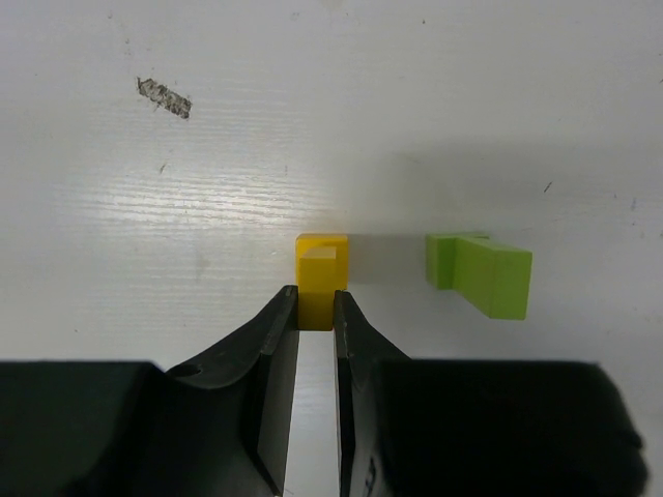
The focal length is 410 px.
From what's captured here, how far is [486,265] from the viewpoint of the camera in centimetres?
15.2

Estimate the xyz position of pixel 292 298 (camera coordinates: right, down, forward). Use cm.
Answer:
(-1.2, 1.5, 13.0)

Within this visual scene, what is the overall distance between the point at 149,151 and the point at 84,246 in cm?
6.4

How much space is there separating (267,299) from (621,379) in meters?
0.201

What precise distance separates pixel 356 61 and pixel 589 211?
0.145 meters

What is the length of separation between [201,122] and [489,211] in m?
0.158

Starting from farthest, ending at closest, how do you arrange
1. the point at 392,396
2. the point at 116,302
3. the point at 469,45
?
1. the point at 116,302
2. the point at 469,45
3. the point at 392,396

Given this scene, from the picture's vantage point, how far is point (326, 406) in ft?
0.750

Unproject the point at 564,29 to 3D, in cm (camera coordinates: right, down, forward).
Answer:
(11.7, -11.2, 20.2)

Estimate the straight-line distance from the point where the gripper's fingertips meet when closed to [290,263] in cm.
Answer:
7.2

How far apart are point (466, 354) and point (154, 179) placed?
0.634ft

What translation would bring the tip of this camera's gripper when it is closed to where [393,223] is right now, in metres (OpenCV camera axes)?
(0.039, -0.032, 0.066)

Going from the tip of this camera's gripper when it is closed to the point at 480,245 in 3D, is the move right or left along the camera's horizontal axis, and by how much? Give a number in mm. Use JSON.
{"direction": "right", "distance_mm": 64}

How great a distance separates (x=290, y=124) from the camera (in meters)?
0.210

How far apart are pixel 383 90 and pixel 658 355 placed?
0.682 feet

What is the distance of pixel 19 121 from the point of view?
21.2 centimetres

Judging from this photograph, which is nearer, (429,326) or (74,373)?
(74,373)

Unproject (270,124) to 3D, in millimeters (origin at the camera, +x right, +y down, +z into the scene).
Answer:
(-31, -66, 210)

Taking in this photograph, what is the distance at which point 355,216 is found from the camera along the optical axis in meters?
0.215

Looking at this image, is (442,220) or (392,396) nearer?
(392,396)

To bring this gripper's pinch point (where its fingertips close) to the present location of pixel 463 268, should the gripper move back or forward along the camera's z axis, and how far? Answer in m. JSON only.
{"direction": "forward", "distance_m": 0.029}

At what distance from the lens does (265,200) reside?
215 millimetres

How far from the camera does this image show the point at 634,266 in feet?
0.708

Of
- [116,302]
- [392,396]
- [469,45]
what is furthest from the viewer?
[116,302]

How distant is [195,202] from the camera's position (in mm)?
216

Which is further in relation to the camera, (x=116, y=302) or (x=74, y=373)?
(x=116, y=302)

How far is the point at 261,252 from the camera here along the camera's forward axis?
0.219m
